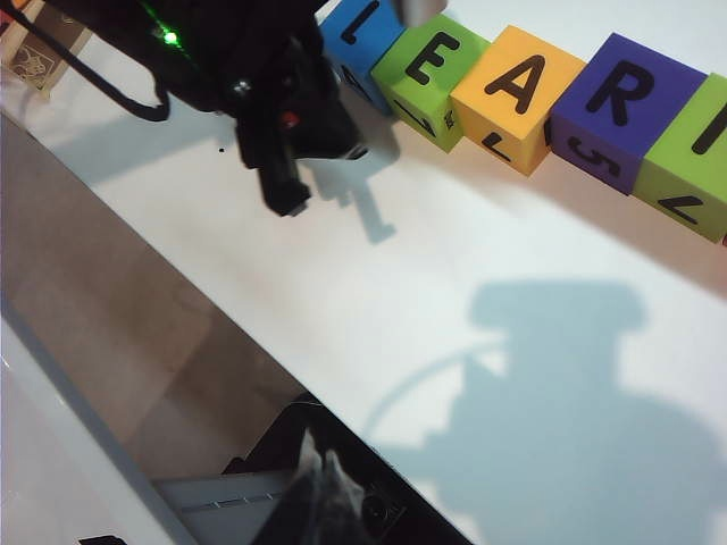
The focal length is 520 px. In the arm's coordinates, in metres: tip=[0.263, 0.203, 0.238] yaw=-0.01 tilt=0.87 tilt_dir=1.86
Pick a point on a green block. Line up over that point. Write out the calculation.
Green block: pixel (417, 74)
Spot straight below the gripper: (482, 436)
Error right in the image ≈ -0.021 m
Error up in the image ≈ 0.197 m
Image right, in the arm's axes = (cos(yaw), sin(yaw)) = (cos(-0.01), sin(-0.01)) = (1.000, -0.010)
Image up, in the arm's axes = (-sin(yaw), cos(yaw)) = (0.010, 1.000)
Move = error right × image right + error up × image up = -0.021 × (1.000, -0.010) + 0.197 × (0.010, 1.000) = (-0.019, 0.197) m
New position = tip + move = (0.263, 0.203) + (-0.019, 0.197) = (0.244, 0.400) m
Distance to move = √((-0.019)² + 0.197²) = 0.198 m
Lined up before the move (within 0.02 m)? 0.198 ≥ 0.02, so no
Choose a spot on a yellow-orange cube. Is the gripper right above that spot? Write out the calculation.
Yellow-orange cube: pixel (503, 99)
Spot straight below the gripper: (482, 436)
Error right in the image ≈ 0.025 m
Error up in the image ≈ 0.172 m
Image right, in the arm's axes = (cos(yaw), sin(yaw)) = (cos(-0.01), sin(-0.01)) = (1.000, -0.010)
Image up, in the arm's axes = (-sin(yaw), cos(yaw)) = (0.010, 1.000)
Move = error right × image right + error up × image up = 0.025 × (1.000, -0.010) + 0.172 × (0.010, 1.000) = (0.027, 0.172) m
New position = tip + move = (0.263, 0.203) + (0.027, 0.172) = (0.290, 0.375) m
Distance to move = √(0.027² + 0.172²) = 0.174 m
Lined up (within 0.02 m)? 0.174 ≥ 0.02, so no
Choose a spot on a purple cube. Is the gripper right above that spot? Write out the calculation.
Purple cube: pixel (619, 105)
Spot straight below the gripper: (482, 436)
Error right in the image ≈ 0.079 m
Error up in the image ≈ 0.158 m
Image right, in the arm's axes = (cos(yaw), sin(yaw)) = (cos(-0.01), sin(-0.01)) = (1.000, -0.010)
Image up, in the arm's axes = (-sin(yaw), cos(yaw)) = (0.010, 1.000)
Move = error right × image right + error up × image up = 0.079 × (1.000, -0.010) + 0.158 × (0.010, 1.000) = (0.081, 0.157) m
New position = tip + move = (0.263, 0.203) + (0.081, 0.157) = (0.344, 0.360) m
Distance to move = √(0.081² + 0.157²) = 0.177 m
Lined up (within 0.02 m)? 0.177 ≥ 0.02, so no
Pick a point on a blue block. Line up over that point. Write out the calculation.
Blue block: pixel (359, 31)
Spot straight below the gripper: (482, 436)
Error right in the image ≈ -0.056 m
Error up in the image ≈ 0.233 m
Image right, in the arm's axes = (cos(yaw), sin(yaw)) = (cos(-0.01), sin(-0.01)) = (1.000, -0.010)
Image up, in the arm's axes = (-sin(yaw), cos(yaw)) = (0.010, 1.000)
Move = error right × image right + error up × image up = -0.056 × (1.000, -0.010) + 0.233 × (0.010, 1.000) = (-0.054, 0.234) m
New position = tip + move = (0.263, 0.203) + (-0.054, 0.234) = (0.209, 0.437) m
Distance to move = √((-0.054)² + 0.234²) = 0.240 m
Lined up before the move (within 0.02 m)? 0.240 ≥ 0.02, so no
